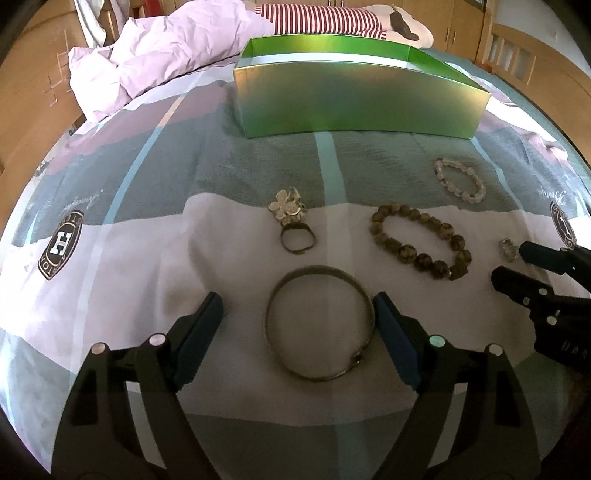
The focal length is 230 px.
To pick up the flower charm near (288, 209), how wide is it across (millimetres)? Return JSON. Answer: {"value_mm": 19}
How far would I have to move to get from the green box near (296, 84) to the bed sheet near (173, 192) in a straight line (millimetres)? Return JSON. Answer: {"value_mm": 132}
